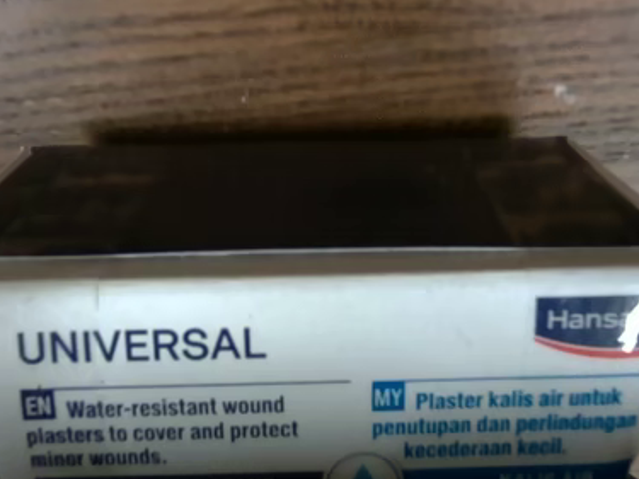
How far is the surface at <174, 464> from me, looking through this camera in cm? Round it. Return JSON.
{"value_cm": 6}
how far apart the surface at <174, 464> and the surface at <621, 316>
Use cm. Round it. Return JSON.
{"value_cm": 5}
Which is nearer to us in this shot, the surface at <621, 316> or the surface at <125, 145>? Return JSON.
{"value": "surface at <621, 316>"}
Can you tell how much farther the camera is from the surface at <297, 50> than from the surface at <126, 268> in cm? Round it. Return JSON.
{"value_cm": 3}
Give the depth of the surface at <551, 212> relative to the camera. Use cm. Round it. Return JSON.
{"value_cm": 6}
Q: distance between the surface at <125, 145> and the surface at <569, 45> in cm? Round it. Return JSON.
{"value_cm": 7}
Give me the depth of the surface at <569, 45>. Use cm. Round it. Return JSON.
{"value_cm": 8}
